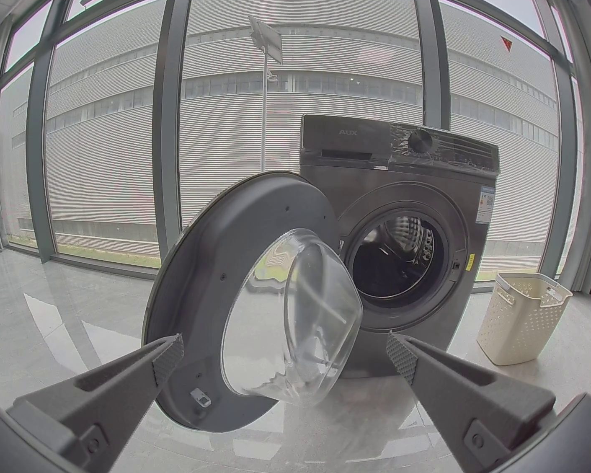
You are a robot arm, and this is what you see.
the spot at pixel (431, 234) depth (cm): 57
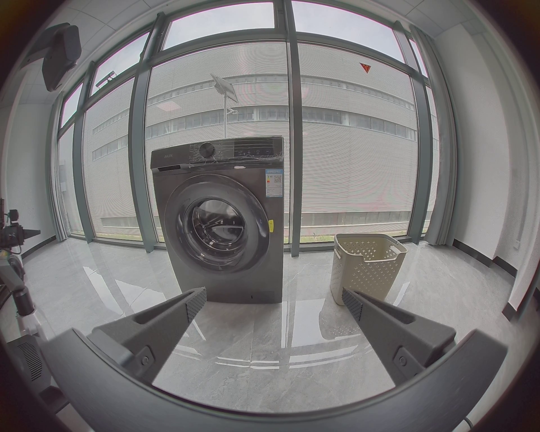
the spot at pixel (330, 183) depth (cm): 116
